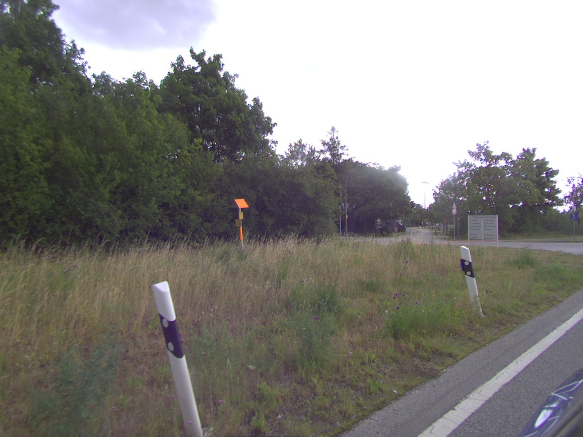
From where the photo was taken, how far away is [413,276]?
916cm

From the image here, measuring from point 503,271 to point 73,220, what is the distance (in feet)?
43.6

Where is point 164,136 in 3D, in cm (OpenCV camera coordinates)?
(-462, -287, 1287)

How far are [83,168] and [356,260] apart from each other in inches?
322

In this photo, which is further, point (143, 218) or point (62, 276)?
point (143, 218)

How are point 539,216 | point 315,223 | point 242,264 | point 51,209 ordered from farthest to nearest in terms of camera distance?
point 539,216 → point 315,223 → point 51,209 → point 242,264

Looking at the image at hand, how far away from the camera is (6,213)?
9869 mm

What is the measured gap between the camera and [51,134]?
11772 millimetres

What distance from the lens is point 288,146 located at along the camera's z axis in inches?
1978

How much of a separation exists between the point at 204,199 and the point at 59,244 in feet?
16.5

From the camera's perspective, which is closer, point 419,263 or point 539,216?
point 419,263

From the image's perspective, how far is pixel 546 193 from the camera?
127 feet

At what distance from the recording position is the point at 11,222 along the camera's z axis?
33.3 ft

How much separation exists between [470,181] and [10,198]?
41.4 metres

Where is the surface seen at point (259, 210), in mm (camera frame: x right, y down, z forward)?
(-1475, -374, 16747)

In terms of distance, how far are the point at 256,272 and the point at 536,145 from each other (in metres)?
47.6

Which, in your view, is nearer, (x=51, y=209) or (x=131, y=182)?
(x=51, y=209)

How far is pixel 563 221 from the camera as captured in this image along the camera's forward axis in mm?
45080

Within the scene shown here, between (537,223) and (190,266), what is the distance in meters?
46.1

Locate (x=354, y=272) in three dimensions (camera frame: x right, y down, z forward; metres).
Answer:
(1.59, 1.31, 9.25)

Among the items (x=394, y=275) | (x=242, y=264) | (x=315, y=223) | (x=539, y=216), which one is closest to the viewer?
(x=242, y=264)

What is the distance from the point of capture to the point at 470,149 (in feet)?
132

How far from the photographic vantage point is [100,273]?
706 cm
